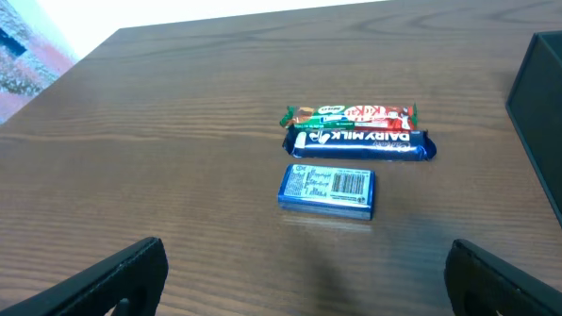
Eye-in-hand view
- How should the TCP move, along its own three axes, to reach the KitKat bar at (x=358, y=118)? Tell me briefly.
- Go 5.6 cm right, 3.8 cm down and 22.0 cm forward.
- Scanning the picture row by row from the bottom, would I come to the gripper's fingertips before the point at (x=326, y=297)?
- No.
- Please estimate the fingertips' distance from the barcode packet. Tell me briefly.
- Roughly 15.6 cm.
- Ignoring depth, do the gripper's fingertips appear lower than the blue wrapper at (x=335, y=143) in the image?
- Yes.
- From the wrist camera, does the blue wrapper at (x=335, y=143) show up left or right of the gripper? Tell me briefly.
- Should be right.
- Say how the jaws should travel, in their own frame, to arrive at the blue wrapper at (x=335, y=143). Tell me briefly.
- Go 3.1 cm right, 5.5 cm down and 19.5 cm forward.
